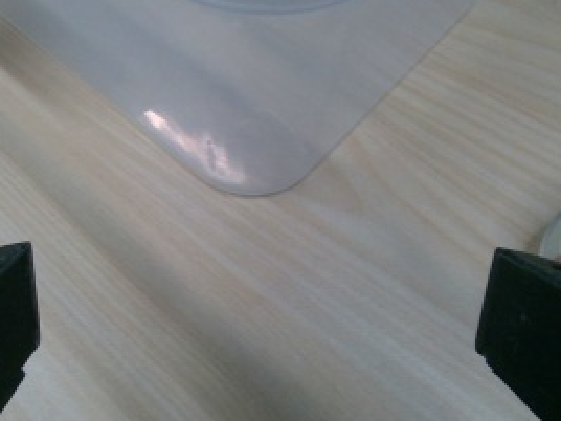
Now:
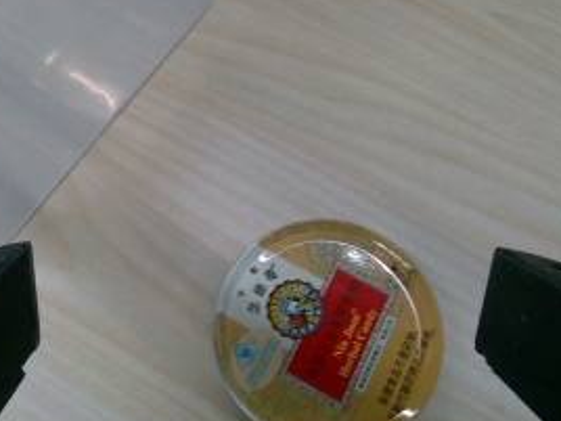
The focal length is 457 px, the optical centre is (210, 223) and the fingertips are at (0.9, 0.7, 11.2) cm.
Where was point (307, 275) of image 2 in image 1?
out of view
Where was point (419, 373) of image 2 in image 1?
out of view
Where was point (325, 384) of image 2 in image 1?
out of view
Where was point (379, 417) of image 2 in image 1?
out of view
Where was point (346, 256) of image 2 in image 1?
out of view
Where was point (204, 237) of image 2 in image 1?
[493, 202]
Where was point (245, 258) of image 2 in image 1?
out of view
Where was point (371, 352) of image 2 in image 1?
out of view
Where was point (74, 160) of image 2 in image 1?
[356, 119]
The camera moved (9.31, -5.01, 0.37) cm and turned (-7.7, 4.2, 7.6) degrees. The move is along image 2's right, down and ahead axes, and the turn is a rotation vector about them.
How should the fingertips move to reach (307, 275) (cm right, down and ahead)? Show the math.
In image 1: out of view, so can't triangulate
Estimated depth ≈ 14.4 cm
Right of the camera = (x − centre x) × depth ÷ focal length = (307 − 210) × 14.4 ÷ 457 = 3.1 cm
Down from the camera = (y − centre y) × depth ÷ focal length = (275 − 223) × 14.4 ÷ 457 = 1.6 cm
Offset = (right, down, depth) − fingertips = (3.1, 1.6, 14.4) − (0.9, 0.7, 11.2) = (2.2, 0.9, 3.2) cm
If I closed now, would that point be between the fingertips? no
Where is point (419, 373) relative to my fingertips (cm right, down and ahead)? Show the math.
In image 1: out of view, so can't triangulate
Estimated depth ≈ 13.5 cm
Right of the camera = (x − centre x) × depth ÷ focal length = (419 − 210) × 13.5 ÷ 457 = 6.2 cm
Down from the camera = (y − centre y) × depth ÷ focal length = (373 − 223) × 13.5 ÷ 457 = 4.4 cm
Offset = (right, down, depth) − fingertips = (6.2, 4.4, 13.5) − (0.9, 0.7, 11.2) = (5.3, 3.7, 2.3) cm
If I closed now, would that point be between the fingertips? no
